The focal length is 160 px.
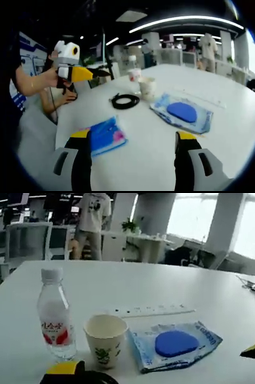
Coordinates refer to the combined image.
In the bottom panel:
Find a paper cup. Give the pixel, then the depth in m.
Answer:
(104,340), 0.234 m

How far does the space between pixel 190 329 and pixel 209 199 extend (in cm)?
362.0

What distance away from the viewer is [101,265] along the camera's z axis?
0.86m

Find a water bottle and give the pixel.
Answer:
[55,323]

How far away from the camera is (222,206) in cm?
241.5

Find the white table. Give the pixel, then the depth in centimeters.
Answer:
(140, 277), 75.8 centimeters

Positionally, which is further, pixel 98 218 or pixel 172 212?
pixel 172 212

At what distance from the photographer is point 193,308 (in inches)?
20.55

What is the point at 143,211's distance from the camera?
5869mm

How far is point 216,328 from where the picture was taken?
0.41 m

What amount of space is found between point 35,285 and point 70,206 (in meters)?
2.88

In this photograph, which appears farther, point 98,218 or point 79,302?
point 98,218

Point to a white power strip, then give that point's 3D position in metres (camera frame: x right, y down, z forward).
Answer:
(151, 310), at (0.074, 0.067, 0.487)

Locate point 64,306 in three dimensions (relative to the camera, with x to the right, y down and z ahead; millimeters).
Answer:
(-93, 25, 220)

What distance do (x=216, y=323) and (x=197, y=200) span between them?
12.444 ft

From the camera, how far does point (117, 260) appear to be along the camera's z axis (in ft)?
10.76

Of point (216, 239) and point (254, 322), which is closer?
point (254, 322)

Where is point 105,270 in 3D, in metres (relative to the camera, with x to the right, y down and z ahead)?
(-0.112, -0.090, 0.801)

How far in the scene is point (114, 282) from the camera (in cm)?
66.0

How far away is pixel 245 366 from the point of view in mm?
261

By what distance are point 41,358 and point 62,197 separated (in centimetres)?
327.1
